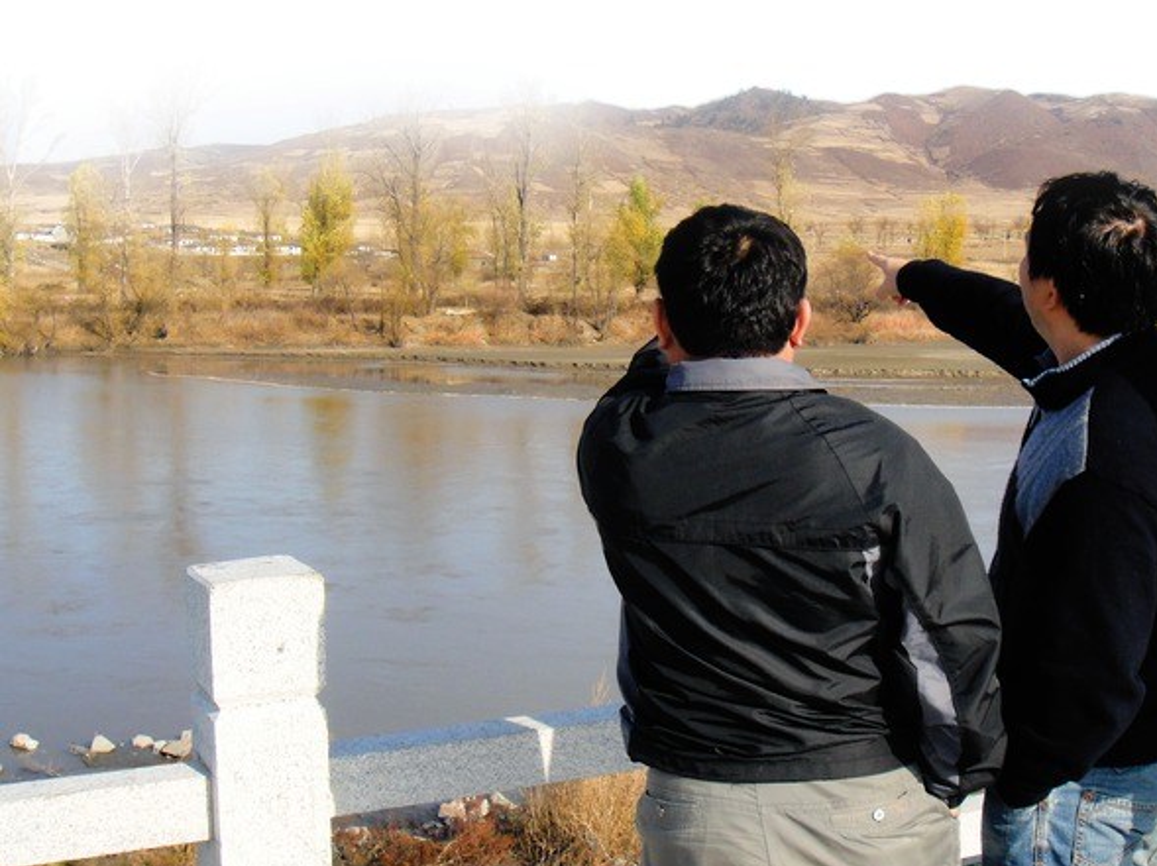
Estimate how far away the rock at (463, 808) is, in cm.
646.9
